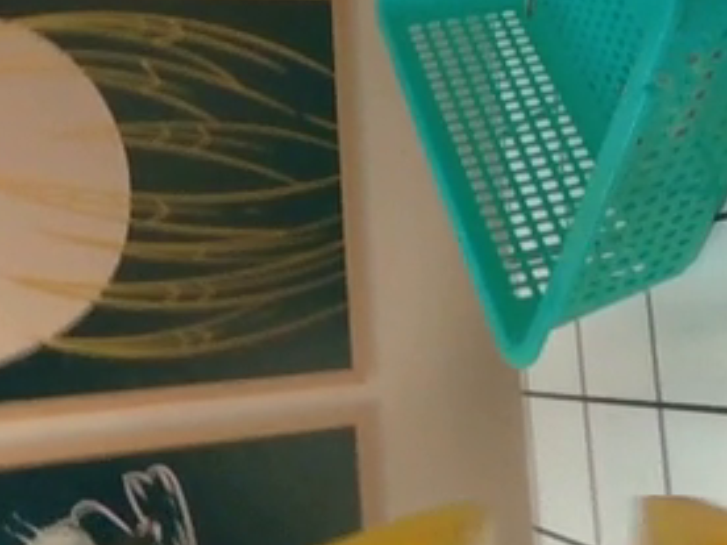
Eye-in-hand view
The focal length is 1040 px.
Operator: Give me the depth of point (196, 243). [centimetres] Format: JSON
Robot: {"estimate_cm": 83.4}
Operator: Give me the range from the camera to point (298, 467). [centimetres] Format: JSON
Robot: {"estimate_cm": 83.9}
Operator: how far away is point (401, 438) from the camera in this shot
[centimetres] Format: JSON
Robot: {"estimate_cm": 85.6}
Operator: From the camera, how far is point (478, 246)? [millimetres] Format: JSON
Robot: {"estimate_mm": 581}
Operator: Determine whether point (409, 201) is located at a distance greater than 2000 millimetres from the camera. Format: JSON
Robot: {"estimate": false}
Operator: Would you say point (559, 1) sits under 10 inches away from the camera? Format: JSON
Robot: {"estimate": false}
